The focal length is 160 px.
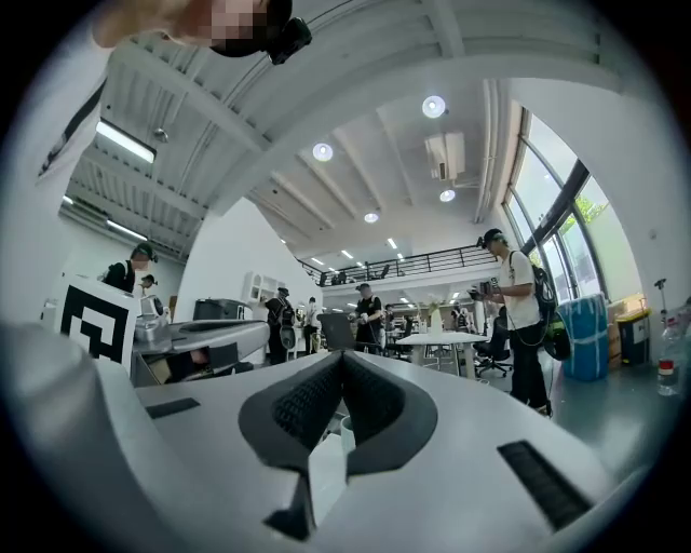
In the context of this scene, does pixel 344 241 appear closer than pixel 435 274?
No

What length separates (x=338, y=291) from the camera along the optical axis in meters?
6.666

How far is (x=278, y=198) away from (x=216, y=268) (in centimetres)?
441.1

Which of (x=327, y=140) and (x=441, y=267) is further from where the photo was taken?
(x=441, y=267)

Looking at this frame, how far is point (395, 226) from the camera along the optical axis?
19.625 feet

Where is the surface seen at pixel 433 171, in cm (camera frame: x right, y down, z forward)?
(243.3, -280.4, 375.6)

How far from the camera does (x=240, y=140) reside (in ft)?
3.619

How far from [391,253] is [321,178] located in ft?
12.758

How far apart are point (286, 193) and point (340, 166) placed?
2247 millimetres

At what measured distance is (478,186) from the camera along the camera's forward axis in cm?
370.6

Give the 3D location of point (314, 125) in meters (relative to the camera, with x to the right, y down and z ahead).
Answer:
(-0.246, -1.168, 1.023)

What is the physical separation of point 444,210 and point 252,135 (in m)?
6.181

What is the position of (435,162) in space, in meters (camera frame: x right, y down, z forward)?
(2.332, -2.847, 3.424)

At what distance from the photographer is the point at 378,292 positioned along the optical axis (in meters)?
5.868

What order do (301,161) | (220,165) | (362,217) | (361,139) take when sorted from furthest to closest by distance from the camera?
(362,217) → (301,161) → (361,139) → (220,165)

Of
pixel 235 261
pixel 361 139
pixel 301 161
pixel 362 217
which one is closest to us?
pixel 235 261

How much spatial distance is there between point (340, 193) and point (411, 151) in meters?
2.735

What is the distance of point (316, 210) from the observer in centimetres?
626.3

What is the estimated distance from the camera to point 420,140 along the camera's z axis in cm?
336.2

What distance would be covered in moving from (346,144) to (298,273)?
3927 mm

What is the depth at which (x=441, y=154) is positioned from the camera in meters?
3.271

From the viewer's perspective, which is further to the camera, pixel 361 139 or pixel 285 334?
pixel 361 139

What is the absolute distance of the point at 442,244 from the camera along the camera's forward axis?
512.7 centimetres
